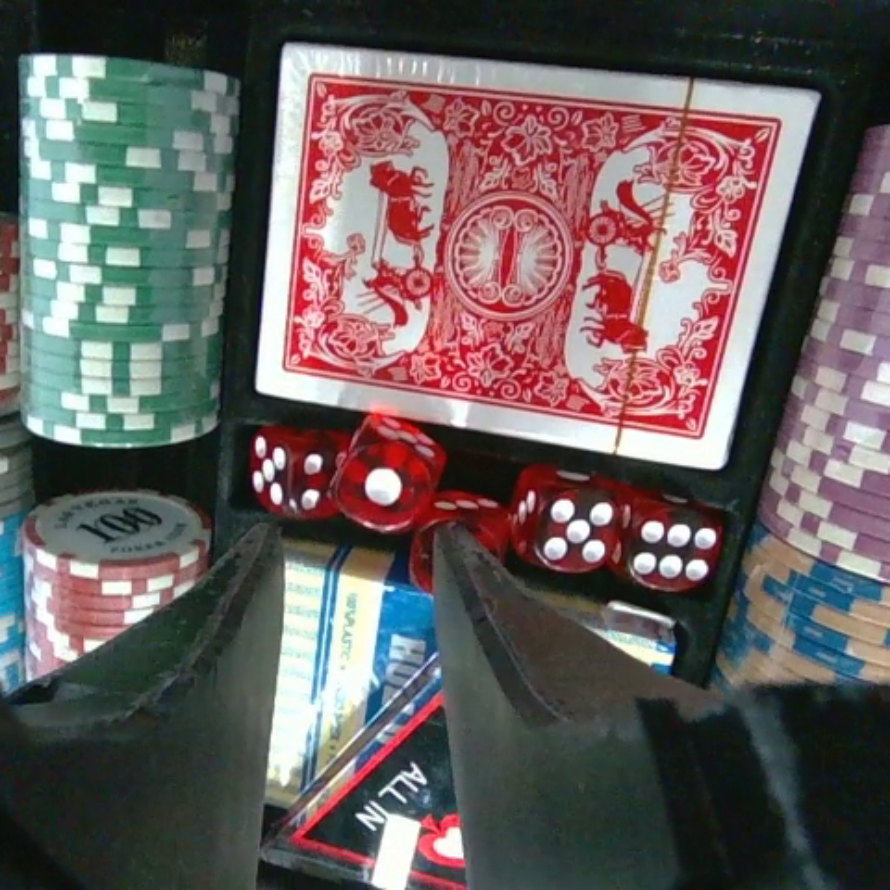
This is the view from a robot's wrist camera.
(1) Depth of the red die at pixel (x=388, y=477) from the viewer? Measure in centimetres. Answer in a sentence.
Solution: The red die at pixel (x=388, y=477) sits about 15.2 cm away.
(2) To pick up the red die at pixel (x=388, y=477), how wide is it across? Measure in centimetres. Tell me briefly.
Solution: About 1.8 cm across.
